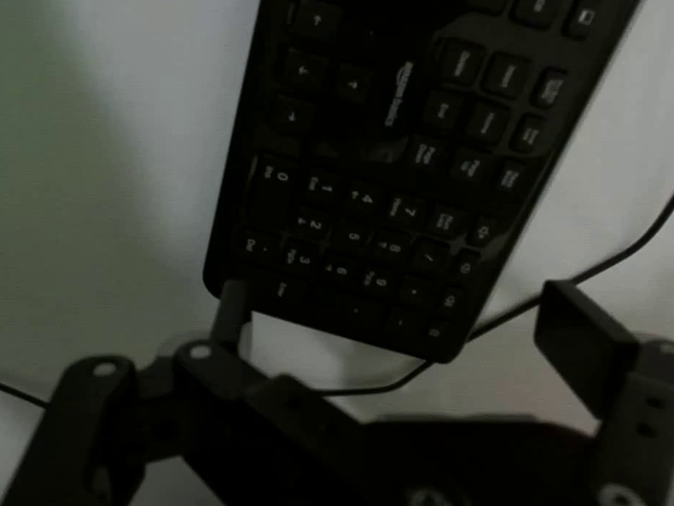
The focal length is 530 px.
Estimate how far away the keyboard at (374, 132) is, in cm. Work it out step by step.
True size ≈ 13.6 cm
Edge pixels: (239, 100), (549, 175)
Size in the image = √((549 - 239)² + (175 - 100)²) = 319 px
Distance from the camera = focal length · true size / size in the image = 530 · 13.6 / 319 = 22.6 cm
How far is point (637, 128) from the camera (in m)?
0.238
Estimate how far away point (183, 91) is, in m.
0.236
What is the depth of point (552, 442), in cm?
9.2
